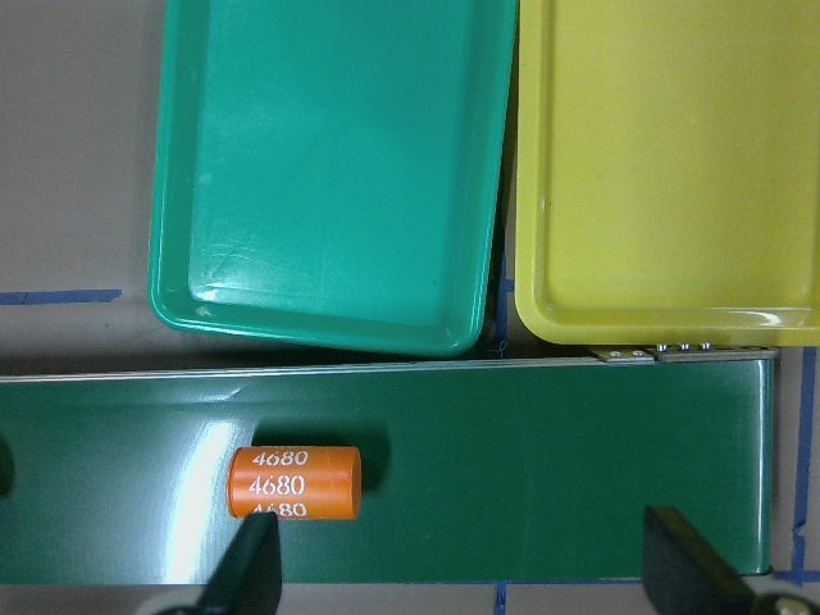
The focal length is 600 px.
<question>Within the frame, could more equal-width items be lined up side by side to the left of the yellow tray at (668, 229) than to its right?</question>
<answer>yes</answer>
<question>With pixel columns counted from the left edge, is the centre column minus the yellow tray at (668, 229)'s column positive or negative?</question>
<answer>negative</answer>
